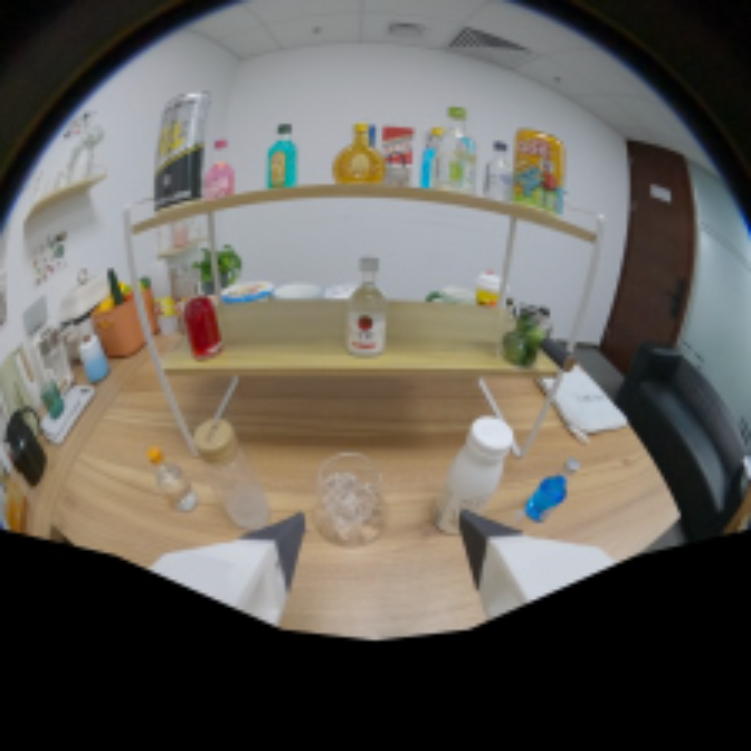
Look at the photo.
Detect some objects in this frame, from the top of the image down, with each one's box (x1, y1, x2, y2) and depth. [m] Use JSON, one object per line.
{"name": "clear liquor bottle", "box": [436, 107, 476, 194], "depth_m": 0.188}
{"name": "yellow liquor bottle", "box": [332, 124, 386, 184], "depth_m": 0.280}
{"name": "teal bottle", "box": [268, 124, 298, 188], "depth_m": 0.266}
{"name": "pink bottle", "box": [205, 141, 235, 201], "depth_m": 0.267}
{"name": "white bottle", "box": [483, 141, 513, 201], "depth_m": 0.282}
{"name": "two-tier wooden shelf", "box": [124, 184, 603, 453], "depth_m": 0.337}
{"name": "clear liquor bottle", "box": [345, 258, 389, 355], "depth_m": 0.271}
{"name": "white bottle", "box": [151, 258, 178, 335], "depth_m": 0.643}
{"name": "red bottle", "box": [184, 295, 221, 359], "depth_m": 0.260}
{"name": "white bottle", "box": [432, 416, 513, 533], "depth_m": 0.239}
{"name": "glass jar with lid", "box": [194, 419, 268, 530], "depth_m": 0.232}
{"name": "small bottle with orange cap", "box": [148, 446, 198, 513], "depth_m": 0.262}
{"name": "glass of ice cubes", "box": [312, 453, 386, 546], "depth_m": 0.259}
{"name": "small blue bottle", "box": [526, 459, 580, 523], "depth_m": 0.279}

